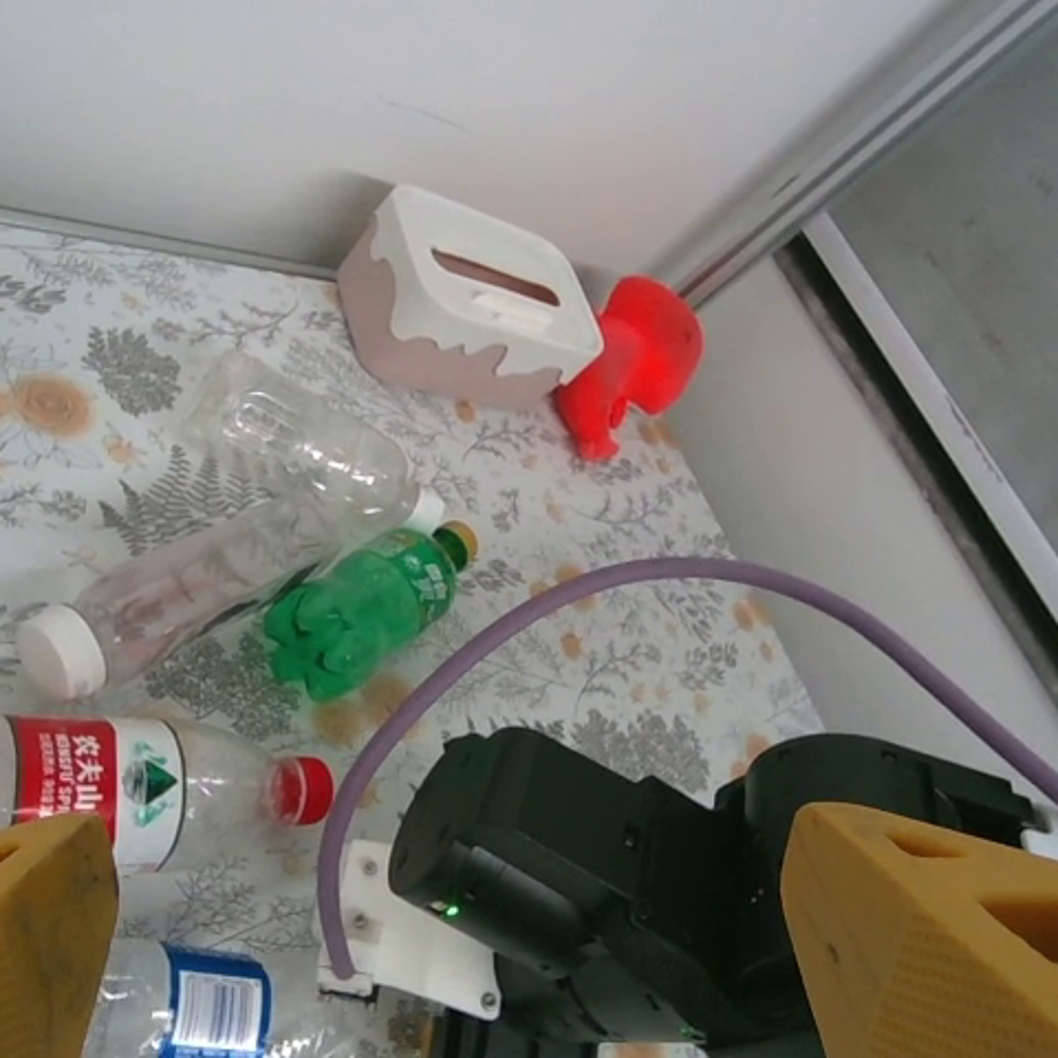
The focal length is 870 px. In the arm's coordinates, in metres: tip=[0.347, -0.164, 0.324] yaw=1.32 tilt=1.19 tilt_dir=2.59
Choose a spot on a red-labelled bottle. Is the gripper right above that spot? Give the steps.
Red-labelled bottle: pixel (113, 781)
Spot straight below the gripper: left of the picture
Offset right in the picture ≈ 0.026 m
Offset up in the picture ≈ 0.091 m
Picture right, in the arm's axes = (cos(yaw), sin(yaw)) = (cos(1.32), sin(1.32)) = (0.248, 0.969)
Picture up, in the arm's axes = (-sin(yaw), cos(yaw)) = (-0.969, 0.248)
Move = offset right × picture right + offset up × picture up = 0.026 × (0.248, 0.969) + 0.091 × (-0.969, 0.248) = (-0.082, 0.048) m
Goal = tip + move = (0.347, -0.164) + (-0.082, 0.048) = (0.265, -0.116) m
Distance to move = √((-0.082)² + 0.048²) = 0.095 m
Lined up (within 0.02 m)? 0.095 ≥ 0.02, so no
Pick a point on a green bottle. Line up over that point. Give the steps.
Green bottle: pixel (364, 620)
Spot straight below the gripper: left of the picture
Offset right in the picture ≈ 0.138 m
Offset up in the picture ≈ 0.207 m
Picture right, in the arm's axes = (cos(yaw), sin(yaw)) = (cos(1.32), sin(1.32)) = (0.248, 0.969)
Picture up, in the arm's axes = (-sin(yaw), cos(yaw)) = (-0.969, 0.248)
Move = offset right × picture right + offset up × picture up = 0.138 × (0.248, 0.969) + 0.207 × (-0.969, 0.248) = (-0.166, 0.185) m
Goal = tip + move = (0.347, -0.164) + (-0.166, 0.185) = (0.181, 0.021) m
Distance to move = √((-0.166)² + 0.185²) = 0.249 m
Lined up already (within 0.02 m)? 0.249 ≥ 0.02, so no
